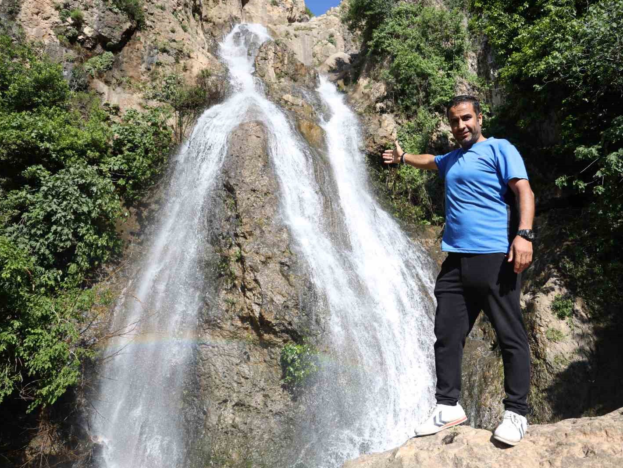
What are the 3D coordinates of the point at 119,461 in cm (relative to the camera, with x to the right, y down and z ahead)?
(-307, 364, 588)

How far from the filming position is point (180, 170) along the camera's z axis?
362 inches

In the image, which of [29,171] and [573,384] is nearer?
[573,384]

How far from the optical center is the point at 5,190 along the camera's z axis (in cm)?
730

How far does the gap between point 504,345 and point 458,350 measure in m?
0.30

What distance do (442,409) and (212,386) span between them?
4.97m

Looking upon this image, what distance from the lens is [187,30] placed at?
13761mm

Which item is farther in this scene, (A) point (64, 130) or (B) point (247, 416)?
(A) point (64, 130)

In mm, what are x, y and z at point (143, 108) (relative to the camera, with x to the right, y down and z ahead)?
(-4731, -3528, 10314)

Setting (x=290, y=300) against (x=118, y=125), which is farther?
(x=118, y=125)

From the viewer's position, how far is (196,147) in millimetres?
9567

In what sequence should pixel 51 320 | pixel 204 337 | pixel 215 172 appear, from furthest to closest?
pixel 215 172, pixel 204 337, pixel 51 320

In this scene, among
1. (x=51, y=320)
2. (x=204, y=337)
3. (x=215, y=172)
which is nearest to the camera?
(x=51, y=320)

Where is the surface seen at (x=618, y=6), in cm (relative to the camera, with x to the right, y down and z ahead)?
(462, -342, 557)

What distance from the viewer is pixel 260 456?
5.87 metres

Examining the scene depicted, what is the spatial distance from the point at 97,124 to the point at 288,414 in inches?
298

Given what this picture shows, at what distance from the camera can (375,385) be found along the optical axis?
252 inches

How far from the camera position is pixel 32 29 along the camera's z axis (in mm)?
9625

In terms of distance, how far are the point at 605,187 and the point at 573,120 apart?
1.66m

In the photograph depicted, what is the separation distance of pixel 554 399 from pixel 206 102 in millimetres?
11272

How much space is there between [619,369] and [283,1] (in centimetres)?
2818

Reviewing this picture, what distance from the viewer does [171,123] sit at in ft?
34.0

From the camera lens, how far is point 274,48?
14.9 meters
